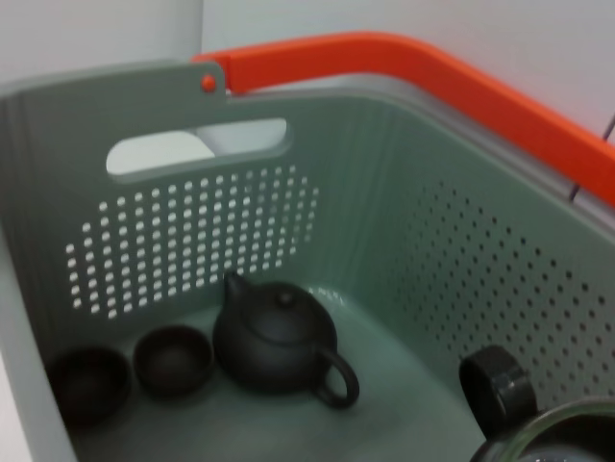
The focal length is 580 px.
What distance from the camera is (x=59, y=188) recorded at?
29.2cm

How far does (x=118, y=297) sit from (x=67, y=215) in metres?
0.074

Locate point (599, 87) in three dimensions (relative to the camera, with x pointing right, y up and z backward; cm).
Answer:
(14.0, 7.2, -28.9)

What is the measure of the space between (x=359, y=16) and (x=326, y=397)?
25.9 centimetres

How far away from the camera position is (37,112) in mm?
259

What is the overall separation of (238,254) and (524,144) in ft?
0.639

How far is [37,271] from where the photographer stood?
0.308 m

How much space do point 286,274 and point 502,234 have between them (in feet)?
0.545

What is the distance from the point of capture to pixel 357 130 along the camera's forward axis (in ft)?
1.223

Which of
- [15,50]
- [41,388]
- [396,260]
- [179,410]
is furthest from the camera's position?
[15,50]

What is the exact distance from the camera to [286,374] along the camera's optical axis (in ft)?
1.154

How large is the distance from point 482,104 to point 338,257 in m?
0.164

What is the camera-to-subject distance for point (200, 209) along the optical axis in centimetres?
36.1

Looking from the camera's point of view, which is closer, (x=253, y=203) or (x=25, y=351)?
(x=25, y=351)

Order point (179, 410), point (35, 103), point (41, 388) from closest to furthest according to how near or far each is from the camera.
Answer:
point (41, 388) → point (35, 103) → point (179, 410)

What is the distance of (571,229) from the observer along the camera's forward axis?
0.297m

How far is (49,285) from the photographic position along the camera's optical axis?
32.0cm

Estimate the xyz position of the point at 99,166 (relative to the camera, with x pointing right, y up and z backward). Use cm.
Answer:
(-10.9, 3.5, -29.9)

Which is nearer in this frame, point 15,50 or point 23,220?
point 23,220

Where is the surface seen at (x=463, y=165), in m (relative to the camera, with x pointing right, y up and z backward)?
(0.087, 0.040, -0.340)

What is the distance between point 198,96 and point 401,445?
0.786ft

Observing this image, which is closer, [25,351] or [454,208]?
[25,351]

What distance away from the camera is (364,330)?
0.436 meters
